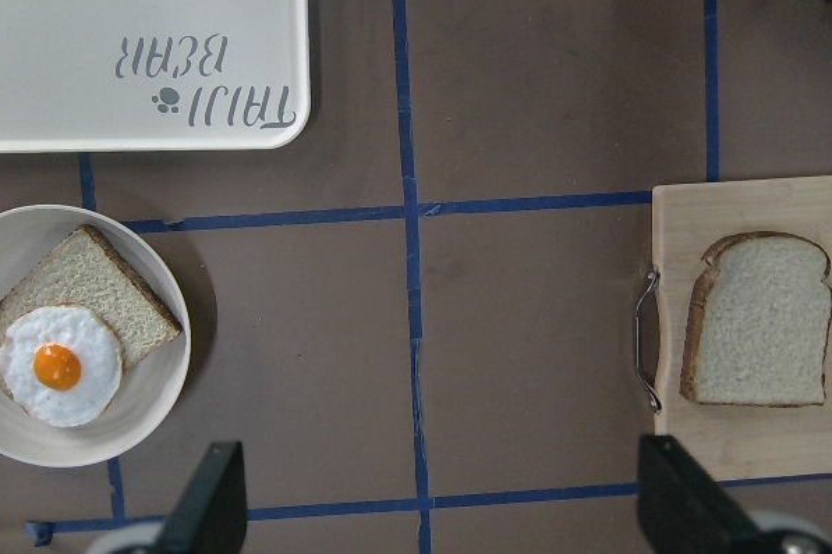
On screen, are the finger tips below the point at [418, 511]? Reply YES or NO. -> NO
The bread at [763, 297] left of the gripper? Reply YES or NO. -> NO
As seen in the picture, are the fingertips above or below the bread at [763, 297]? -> below
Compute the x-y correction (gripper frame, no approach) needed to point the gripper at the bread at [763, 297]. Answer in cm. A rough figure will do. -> right by 27 cm, down by 4 cm
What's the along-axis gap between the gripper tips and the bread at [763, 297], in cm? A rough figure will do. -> 33 cm
